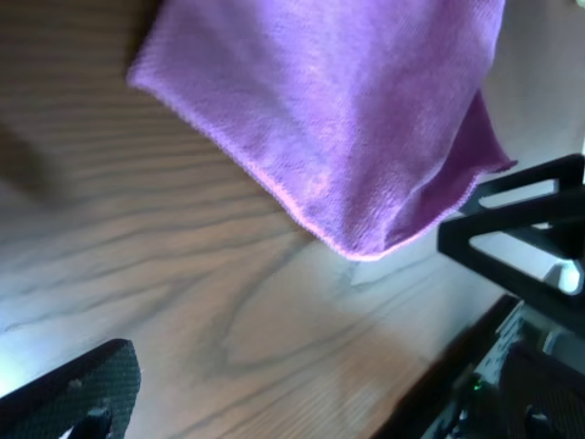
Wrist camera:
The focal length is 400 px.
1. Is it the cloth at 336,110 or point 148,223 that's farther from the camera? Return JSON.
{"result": "cloth at 336,110"}
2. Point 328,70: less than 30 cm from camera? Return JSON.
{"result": true}
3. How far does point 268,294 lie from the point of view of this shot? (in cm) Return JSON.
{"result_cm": 19.9}
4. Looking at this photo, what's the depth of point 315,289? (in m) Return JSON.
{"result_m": 0.224}
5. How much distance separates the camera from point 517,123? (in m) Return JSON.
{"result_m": 0.398}
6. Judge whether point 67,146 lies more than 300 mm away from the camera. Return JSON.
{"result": false}
